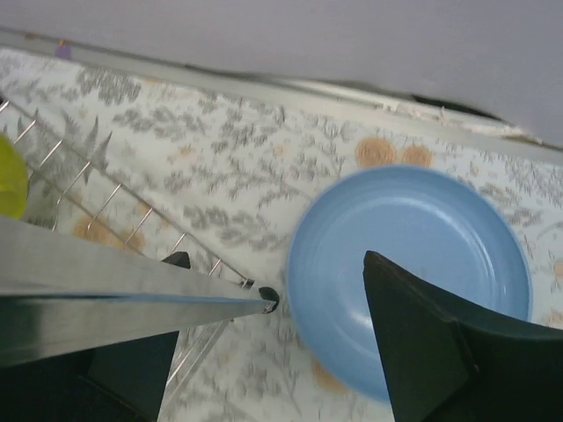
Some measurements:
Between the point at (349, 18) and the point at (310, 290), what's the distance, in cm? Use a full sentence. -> As the crow flies, the point at (349, 18) to the point at (310, 290) is 24.9 cm.
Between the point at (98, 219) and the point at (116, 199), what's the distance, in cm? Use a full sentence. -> As the crow flies, the point at (98, 219) to the point at (116, 199) is 2.7 cm.
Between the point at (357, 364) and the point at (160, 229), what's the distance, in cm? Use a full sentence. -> As the crow flies, the point at (357, 364) to the point at (160, 229) is 21.8 cm.
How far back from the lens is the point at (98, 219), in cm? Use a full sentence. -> The point at (98, 219) appears at a camera distance of 34.1 cm.
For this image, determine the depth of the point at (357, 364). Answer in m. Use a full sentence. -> From the lens, the point at (357, 364) is about 0.290 m away.
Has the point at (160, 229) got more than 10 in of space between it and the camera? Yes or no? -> Yes
